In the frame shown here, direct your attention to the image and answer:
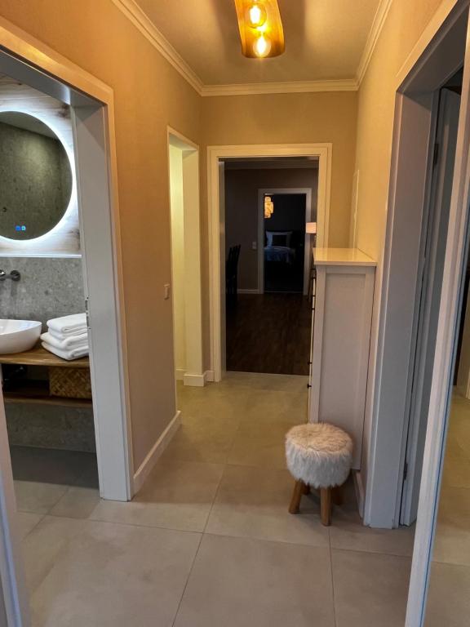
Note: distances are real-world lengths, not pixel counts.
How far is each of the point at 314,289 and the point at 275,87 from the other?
1928 millimetres

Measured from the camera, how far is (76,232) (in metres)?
2.54

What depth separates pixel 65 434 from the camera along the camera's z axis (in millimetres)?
2760

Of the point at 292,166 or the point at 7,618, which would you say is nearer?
the point at 7,618

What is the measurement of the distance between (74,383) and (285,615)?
61.2 inches

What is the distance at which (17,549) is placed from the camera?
4.48 feet

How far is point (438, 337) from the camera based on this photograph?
3.78 feet

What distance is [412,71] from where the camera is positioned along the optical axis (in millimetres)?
1438

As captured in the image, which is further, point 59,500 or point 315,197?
point 315,197

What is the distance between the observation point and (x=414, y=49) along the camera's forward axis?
4.56 feet

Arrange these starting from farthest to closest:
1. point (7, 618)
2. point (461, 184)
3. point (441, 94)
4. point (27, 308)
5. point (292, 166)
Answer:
point (292, 166), point (27, 308), point (441, 94), point (7, 618), point (461, 184)

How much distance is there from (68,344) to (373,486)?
5.59ft

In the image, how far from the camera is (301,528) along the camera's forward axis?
2.05m

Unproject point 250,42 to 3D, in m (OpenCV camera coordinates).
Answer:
(0.08, -1.32, 2.02)

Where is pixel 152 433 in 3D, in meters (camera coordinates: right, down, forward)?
(-0.51, 0.75, 2.58)

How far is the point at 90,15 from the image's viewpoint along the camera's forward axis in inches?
66.7

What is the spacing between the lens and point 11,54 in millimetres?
1262

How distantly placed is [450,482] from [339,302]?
1129 mm

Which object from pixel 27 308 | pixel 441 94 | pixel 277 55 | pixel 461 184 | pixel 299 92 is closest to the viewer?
pixel 461 184

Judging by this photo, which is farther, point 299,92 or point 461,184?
point 299,92

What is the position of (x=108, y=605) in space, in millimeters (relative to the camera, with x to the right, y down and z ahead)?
(-496, 1139, 1627)

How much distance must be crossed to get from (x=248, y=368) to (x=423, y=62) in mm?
3299

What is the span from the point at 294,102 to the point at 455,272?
2754 millimetres
